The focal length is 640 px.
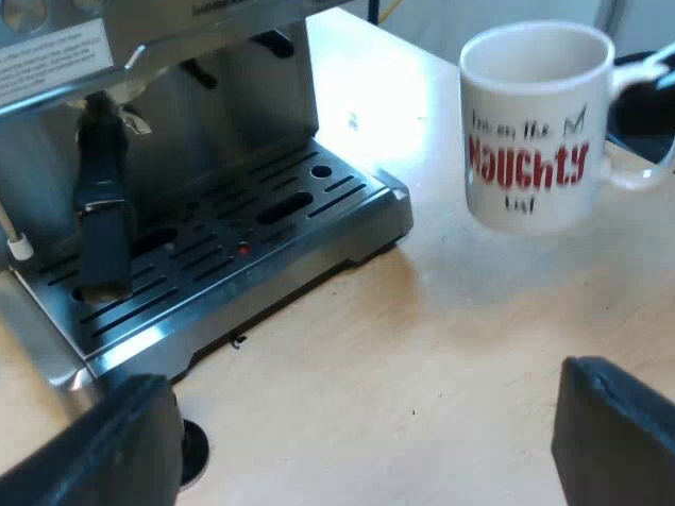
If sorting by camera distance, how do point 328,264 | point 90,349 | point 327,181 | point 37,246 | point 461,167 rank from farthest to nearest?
1. point 461,167
2. point 327,181
3. point 328,264
4. point 37,246
5. point 90,349

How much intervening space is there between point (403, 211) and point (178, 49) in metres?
0.263

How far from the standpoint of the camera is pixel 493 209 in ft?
1.262

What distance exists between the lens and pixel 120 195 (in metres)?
0.313

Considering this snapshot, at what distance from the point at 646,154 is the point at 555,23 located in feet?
1.310

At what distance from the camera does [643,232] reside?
23.93 inches

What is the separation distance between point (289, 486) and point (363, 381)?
96 mm

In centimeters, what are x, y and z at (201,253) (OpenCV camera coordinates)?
(-10.2, 0.0, 48.6)

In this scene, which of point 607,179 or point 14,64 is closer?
point 14,64

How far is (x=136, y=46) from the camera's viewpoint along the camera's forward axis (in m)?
0.330

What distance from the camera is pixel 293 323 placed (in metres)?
0.512

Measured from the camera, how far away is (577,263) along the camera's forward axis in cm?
57.6

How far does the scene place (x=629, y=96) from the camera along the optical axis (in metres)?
0.342

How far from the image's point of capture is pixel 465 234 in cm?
59.9

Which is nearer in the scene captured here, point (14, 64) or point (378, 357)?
point (14, 64)

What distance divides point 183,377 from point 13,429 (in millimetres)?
114

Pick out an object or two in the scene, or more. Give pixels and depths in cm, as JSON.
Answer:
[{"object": "worktop", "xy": [423, 369], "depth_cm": 48.4}]

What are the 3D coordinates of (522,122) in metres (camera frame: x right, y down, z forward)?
(0.096, -0.067, 0.336)
